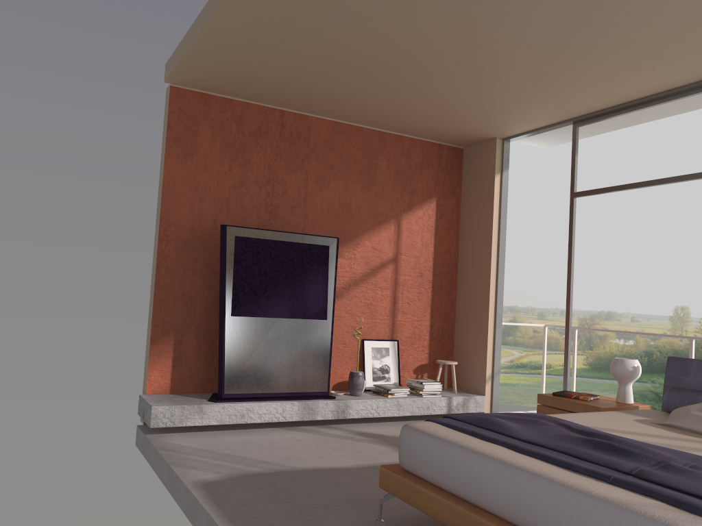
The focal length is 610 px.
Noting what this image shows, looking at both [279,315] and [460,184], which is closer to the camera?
[279,315]

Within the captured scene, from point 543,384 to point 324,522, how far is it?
4433 millimetres

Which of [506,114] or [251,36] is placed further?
[506,114]

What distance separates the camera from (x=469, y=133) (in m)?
6.74

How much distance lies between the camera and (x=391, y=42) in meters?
4.50

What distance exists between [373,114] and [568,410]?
3.43m

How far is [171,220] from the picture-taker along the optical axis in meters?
5.67

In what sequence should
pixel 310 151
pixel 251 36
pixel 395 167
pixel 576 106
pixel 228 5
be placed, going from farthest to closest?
pixel 395 167 > pixel 310 151 > pixel 576 106 > pixel 251 36 > pixel 228 5

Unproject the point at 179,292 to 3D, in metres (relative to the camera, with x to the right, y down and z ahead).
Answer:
(-1.61, 0.27, 5.69)

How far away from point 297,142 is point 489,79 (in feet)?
6.95

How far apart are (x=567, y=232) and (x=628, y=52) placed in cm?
1942

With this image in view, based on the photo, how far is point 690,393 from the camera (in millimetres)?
4132

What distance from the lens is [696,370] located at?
4306 millimetres

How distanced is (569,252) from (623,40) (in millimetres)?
2270

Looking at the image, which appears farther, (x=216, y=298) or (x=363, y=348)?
(x=363, y=348)

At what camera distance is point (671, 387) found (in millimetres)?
4322

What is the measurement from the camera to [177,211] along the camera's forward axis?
18.7 feet

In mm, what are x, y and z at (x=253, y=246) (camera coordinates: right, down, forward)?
(-898, -149, 5626)

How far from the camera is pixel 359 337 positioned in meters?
6.60

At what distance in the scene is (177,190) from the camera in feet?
18.7

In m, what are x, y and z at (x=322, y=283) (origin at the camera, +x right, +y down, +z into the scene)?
(-0.28, 0.20, 5.93)

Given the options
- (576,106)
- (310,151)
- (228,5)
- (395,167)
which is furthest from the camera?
(395,167)

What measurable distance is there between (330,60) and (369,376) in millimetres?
3310
